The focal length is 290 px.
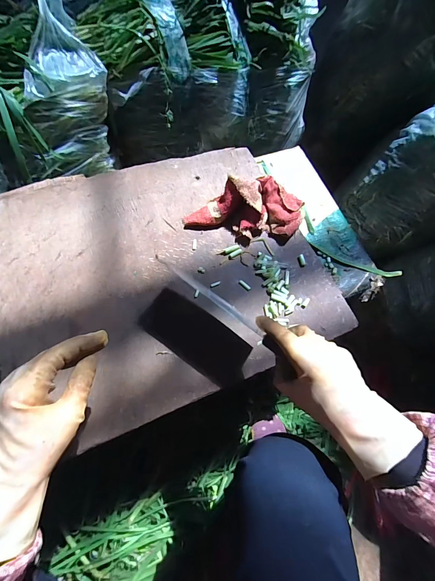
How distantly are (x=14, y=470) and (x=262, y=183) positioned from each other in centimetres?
49.4

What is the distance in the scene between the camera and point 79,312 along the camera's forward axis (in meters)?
0.45

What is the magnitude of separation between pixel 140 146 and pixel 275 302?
559 millimetres

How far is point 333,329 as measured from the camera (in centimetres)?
44.8

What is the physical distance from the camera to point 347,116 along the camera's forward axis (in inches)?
34.62

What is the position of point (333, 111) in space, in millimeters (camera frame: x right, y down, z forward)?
(358, -555, 894)

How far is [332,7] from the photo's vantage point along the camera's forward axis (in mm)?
837

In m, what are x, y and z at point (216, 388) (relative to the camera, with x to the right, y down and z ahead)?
(-0.001, 0.138, 0.409)

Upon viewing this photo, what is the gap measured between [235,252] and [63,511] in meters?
0.60

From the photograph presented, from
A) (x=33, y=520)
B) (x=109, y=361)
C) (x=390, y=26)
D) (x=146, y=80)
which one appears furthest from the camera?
(x=390, y=26)

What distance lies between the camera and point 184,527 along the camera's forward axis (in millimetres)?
543

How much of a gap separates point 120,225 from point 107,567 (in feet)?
2.04

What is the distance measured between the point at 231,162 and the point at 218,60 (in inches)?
10.10

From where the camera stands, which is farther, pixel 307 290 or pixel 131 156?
pixel 131 156

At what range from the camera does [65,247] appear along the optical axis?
1.615 ft

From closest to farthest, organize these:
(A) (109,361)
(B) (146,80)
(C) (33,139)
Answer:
(A) (109,361), (C) (33,139), (B) (146,80)

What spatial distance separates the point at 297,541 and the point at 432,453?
149 millimetres

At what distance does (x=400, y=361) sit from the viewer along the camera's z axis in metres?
0.81

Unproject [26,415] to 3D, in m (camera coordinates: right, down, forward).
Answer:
(-0.159, 0.104, 0.240)

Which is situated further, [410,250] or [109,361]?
[410,250]

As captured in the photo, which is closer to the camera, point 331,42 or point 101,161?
point 101,161

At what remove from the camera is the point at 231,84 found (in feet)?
2.15

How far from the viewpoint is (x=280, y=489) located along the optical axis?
28.5cm
